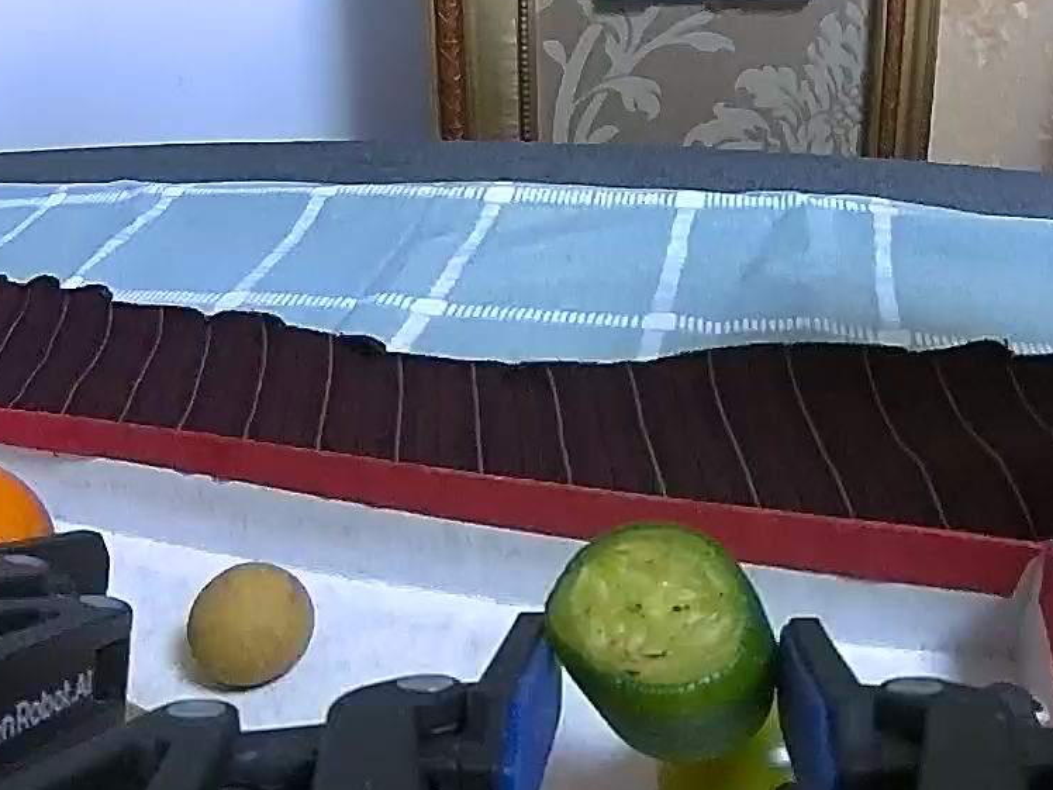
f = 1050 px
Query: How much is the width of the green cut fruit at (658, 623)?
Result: Maybe 3.4cm.
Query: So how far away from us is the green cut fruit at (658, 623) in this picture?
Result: Depth: 13.3cm.
